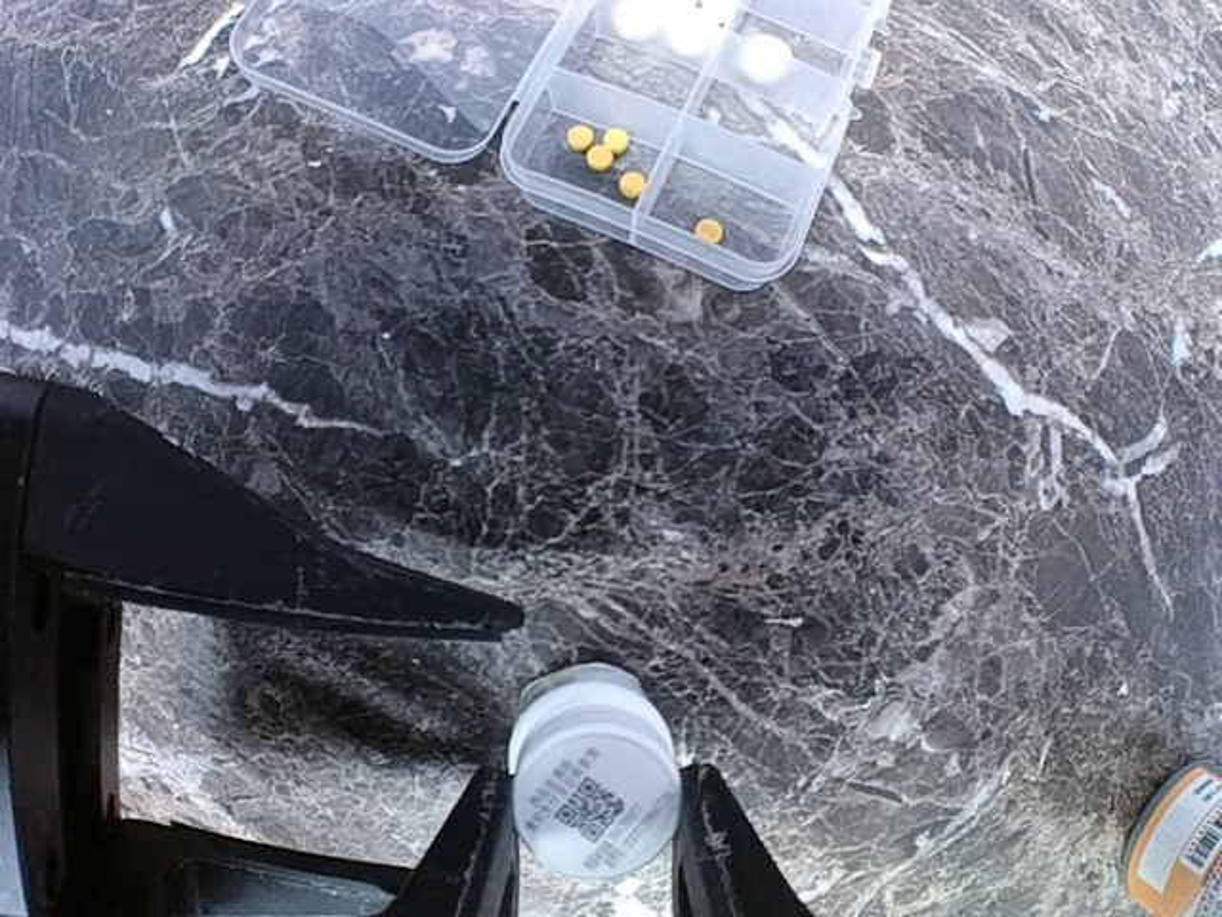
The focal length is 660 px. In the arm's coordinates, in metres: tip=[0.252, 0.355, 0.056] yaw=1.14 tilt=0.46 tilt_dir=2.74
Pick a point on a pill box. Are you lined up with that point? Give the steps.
Pill box: pixel (426, 75)
Where the gripper would land: (595, 792)
Gap right in the image ≈ -0.042 m
Gap up in the image ≈ 0.148 m
Image right, in the arm's axes = (cos(yaw), sin(yaw)) = (cos(1.14), sin(1.14)) = (0.418, 0.909)
Image up, in the arm's axes = (-sin(yaw), cos(yaw)) = (-0.909, 0.418)
Move = gap right × image right + gap up × image up = -0.042 × (0.418, 0.909) + 0.148 × (-0.909, 0.418) = (-0.152, 0.024) m
Goal = tip + move = (0.252, 0.355) + (-0.152, 0.024) = (0.100, 0.379) m
Length of the move = √((-0.152)² + 0.024²) = 0.154 m
Lined up (within 0.02 m)? 0.154 ≥ 0.02, so no
